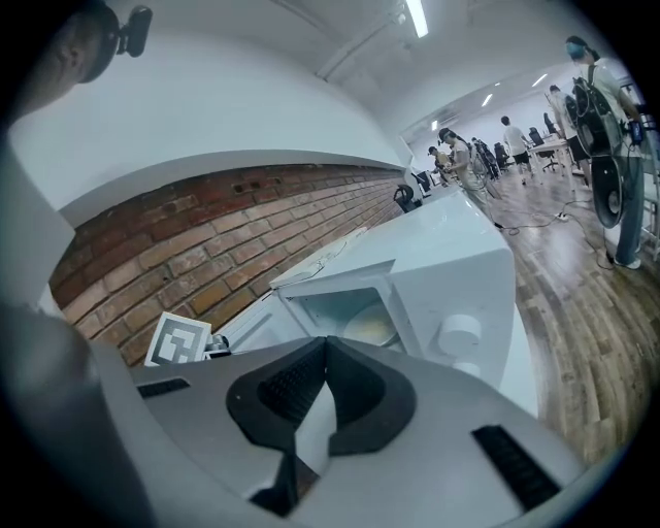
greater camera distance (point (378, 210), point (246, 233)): point (378, 210)
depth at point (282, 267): 556 mm
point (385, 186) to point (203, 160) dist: 1815 mm
